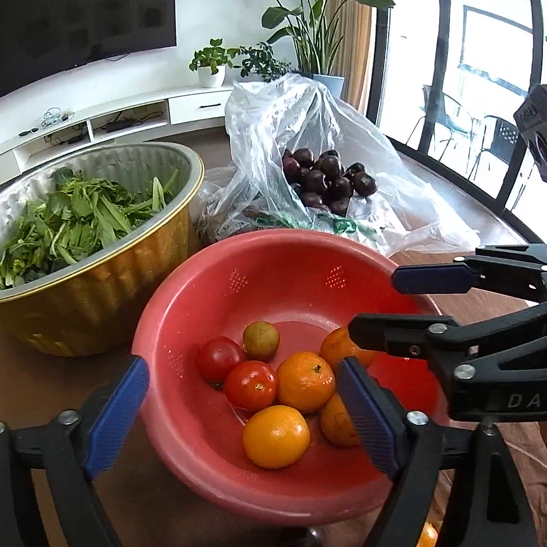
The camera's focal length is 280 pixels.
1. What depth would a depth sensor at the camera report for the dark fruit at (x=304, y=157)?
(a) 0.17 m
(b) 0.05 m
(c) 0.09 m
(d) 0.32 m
(d)
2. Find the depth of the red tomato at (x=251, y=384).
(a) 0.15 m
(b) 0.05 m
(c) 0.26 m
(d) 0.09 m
(a)
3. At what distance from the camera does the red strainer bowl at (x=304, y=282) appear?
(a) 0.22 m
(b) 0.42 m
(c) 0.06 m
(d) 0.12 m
(a)
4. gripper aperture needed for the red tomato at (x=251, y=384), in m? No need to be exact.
0.03 m
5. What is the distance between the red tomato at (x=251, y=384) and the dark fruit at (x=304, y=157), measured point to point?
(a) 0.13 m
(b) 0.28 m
(b)
